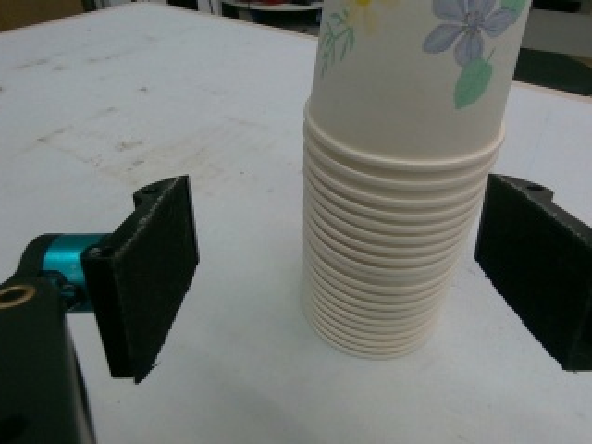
point [535, 67] z distance from camera (cm): 107.7
depth at point [98, 191] (cm): 28.9
point [104, 37] depth (cm): 55.4
far object point [209, 248] vs point [335, 339]: point [209, 248]
Euclidean distance point [26, 148] to point [135, 134] (cm): 8.5
depth to point [135, 134] (cm): 35.1
measured depth of point [26, 148] (cm): 33.1
